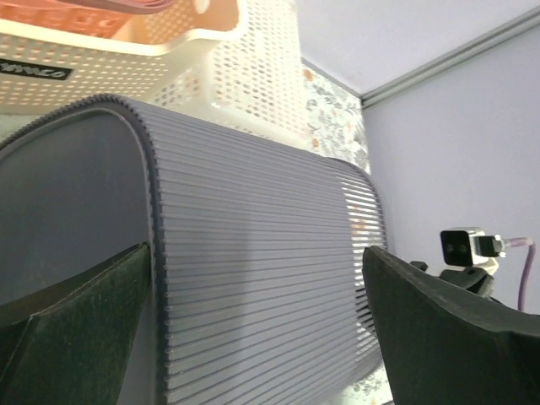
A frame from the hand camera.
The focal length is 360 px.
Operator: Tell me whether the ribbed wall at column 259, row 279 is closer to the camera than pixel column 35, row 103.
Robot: yes
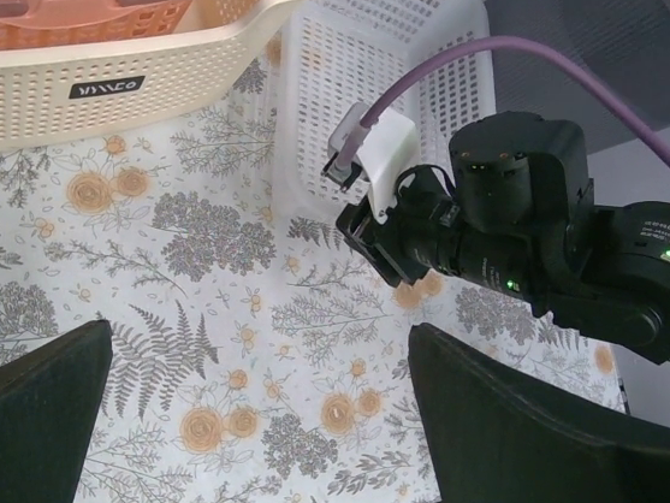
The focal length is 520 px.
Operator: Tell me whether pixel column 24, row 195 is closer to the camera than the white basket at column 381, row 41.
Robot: yes
